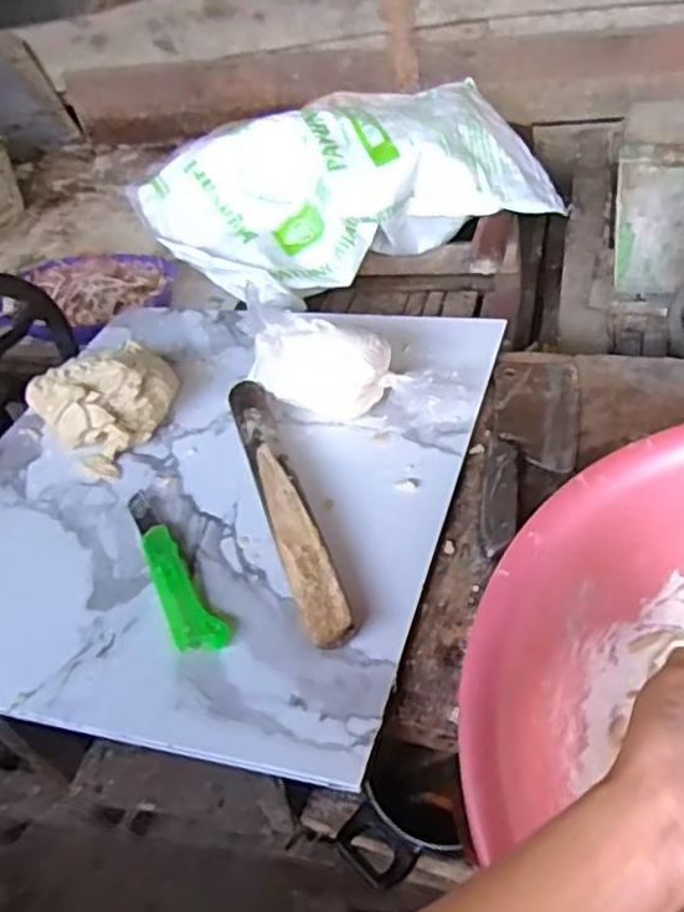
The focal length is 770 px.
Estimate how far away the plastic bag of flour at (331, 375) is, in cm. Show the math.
Opposite edges: (252, 374), (392, 374)
Actual size ≈ 13.8 cm
Apparent size = 392 - 252 = 140 px
Distance from the camera = focal length · actual size / apparent size = 770 · 13.8 / 140 = 75.9 cm
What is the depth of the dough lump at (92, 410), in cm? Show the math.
Opposite edges: (149, 349), (60, 447)
Actual size ≈ 13.5 cm
Apparent size = √((149 - 60)² + (447 - 349)²) = 132 px
Distance from the camera = focal length · actual size / apparent size = 770 · 13.5 / 132 = 78.8 cm
